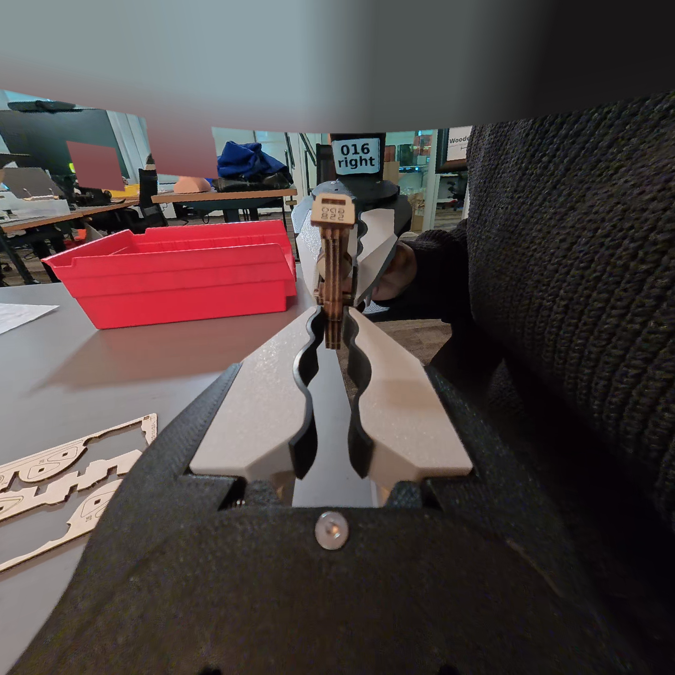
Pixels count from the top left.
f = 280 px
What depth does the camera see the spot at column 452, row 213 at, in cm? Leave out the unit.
465.4
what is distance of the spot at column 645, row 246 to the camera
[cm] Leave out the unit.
8.8
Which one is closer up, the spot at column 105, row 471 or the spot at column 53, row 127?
spot at column 105, row 471
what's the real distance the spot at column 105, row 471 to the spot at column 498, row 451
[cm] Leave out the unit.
25.7
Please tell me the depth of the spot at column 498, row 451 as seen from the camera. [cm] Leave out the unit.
6.8
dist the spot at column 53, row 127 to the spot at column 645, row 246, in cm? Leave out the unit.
698.0
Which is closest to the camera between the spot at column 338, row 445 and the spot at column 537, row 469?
spot at column 537, row 469
